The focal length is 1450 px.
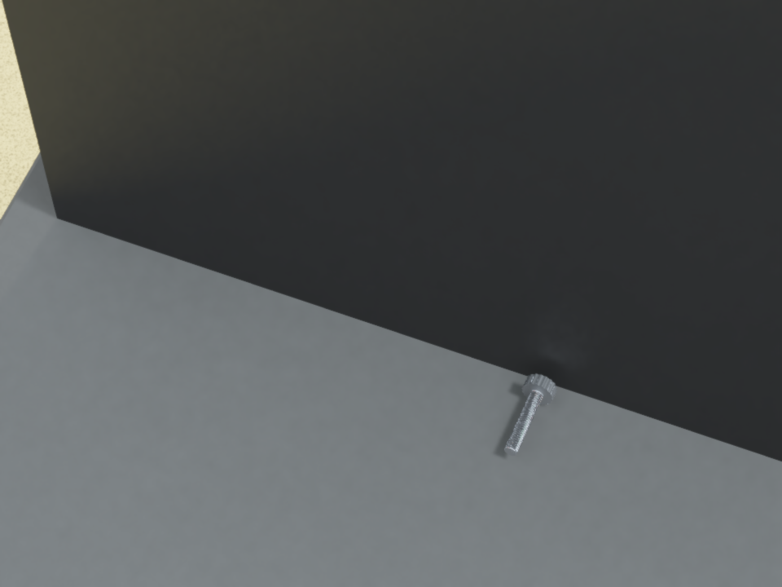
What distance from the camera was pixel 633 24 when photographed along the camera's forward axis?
9.37 inches

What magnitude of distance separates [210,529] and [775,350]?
0.12 m

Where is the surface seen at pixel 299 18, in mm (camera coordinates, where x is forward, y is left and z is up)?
(267, 17, 51)

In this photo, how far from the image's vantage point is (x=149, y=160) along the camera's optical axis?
31.8 cm

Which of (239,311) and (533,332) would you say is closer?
(533,332)

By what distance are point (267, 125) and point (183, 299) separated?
0.196ft

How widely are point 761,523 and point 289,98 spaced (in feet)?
0.43

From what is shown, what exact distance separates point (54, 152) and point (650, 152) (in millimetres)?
142

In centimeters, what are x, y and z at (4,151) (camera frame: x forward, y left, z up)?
(120.1, 32.1, 11.8)

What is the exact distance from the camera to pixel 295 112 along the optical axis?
0.941 feet

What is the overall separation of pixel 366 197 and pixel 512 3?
2.62 inches

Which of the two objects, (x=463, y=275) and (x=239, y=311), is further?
(x=239, y=311)

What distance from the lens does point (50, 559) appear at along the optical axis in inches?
11.61

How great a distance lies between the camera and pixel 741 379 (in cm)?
29.6

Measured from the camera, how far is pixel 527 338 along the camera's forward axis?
1.030 feet

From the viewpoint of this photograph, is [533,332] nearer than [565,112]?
No

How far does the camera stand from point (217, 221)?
32.5cm

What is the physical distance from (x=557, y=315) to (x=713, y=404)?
1.51 inches

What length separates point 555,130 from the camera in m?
0.26

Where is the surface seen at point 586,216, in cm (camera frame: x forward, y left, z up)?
(27.7, -3.7, 1.5)

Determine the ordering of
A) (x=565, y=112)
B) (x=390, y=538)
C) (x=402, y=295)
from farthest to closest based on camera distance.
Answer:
(x=402, y=295) > (x=390, y=538) > (x=565, y=112)

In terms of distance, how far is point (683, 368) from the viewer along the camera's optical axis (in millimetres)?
301

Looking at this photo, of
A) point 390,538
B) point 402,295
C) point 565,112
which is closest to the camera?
point 565,112
